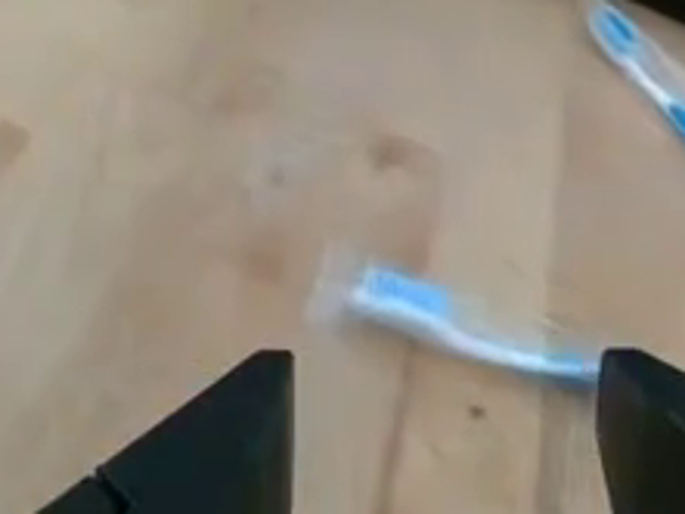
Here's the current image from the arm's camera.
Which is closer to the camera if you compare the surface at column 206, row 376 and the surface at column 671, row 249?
The surface at column 206, row 376
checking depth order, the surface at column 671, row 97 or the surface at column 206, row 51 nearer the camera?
The surface at column 206, row 51
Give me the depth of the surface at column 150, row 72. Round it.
0.37 m
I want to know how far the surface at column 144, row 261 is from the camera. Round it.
0.31 m
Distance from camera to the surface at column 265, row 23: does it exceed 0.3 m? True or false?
True
